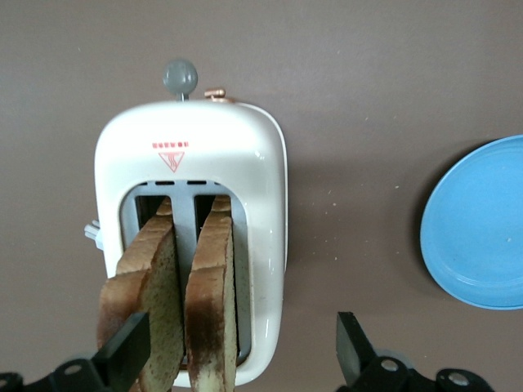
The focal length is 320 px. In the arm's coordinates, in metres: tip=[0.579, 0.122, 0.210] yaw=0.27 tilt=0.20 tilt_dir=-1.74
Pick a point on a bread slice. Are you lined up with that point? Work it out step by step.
Bread slice: pixel (211, 345)
Going straight down, the gripper lands at: (256, 267)
Offset right in the image ≈ -0.014 m
Offset up in the image ≈ -0.005 m
Image right, in the arm's axes = (cos(yaw), sin(yaw)) = (cos(0.27), sin(0.27)) = (0.964, 0.267)
Image up, in the arm's axes = (-sin(yaw), cos(yaw)) = (-0.267, 0.964)
Move = offset right × image right + offset up × image up = -0.014 × (0.964, 0.267) + (-0.005) × (-0.267, 0.964) = (-0.012, -0.009) m
Target = tip + move = (0.579, 0.122) + (-0.012, -0.009) = (0.567, 0.113) m
Length of the move = √((-0.012)² + (-0.009)²) = 0.015 m
Lined up (within 0.02 m)? 0.015 < 0.02, so yes
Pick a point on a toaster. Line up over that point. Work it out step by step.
Toaster: pixel (189, 151)
Going straight down, the gripper lands at: (256, 267)
Offset right in the image ≈ -0.040 m
Offset up in the image ≈ 0.080 m
Image right, in the arm's axes = (cos(yaw), sin(yaw)) = (cos(0.27), sin(0.27)) = (0.964, 0.267)
Image up, in the arm's axes = (-sin(yaw), cos(yaw)) = (-0.267, 0.964)
Move = offset right × image right + offset up × image up = -0.040 × (0.964, 0.267) + 0.080 × (-0.267, 0.964) = (-0.060, 0.066) m
Target = tip + move = (0.579, 0.122) + (-0.060, 0.066) = (0.519, 0.188) m
Length of the move = √((-0.060)² + 0.066²) = 0.089 m
Lined up before moving (within 0.02 m)? 0.089 ≥ 0.02, so no
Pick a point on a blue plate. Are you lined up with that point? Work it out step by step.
Blue plate: pixel (472, 216)
Going straight down, the gripper lands at: (256, 267)
Offset right in the image ≈ 0.228 m
Offset up in the image ≈ -0.013 m, ignoring height (the point only appears above the landing spot because of the viewpoint)
Image right, in the arm's axes = (cos(yaw), sin(yaw)) = (cos(0.27), sin(0.27)) = (0.964, 0.267)
Image up, in the arm's axes = (-sin(yaw), cos(yaw)) = (-0.267, 0.964)
Move = offset right × image right + offset up × image up = 0.228 × (0.964, 0.267) + (-0.013) × (-0.267, 0.964) = (0.223, 0.048) m
Target = tip + move = (0.579, 0.122) + (0.223, 0.048) = (0.802, 0.170) m
Length of the move = √(0.223² + 0.048²) = 0.228 m
Lined up (within 0.02 m)? 0.228 ≥ 0.02, so no
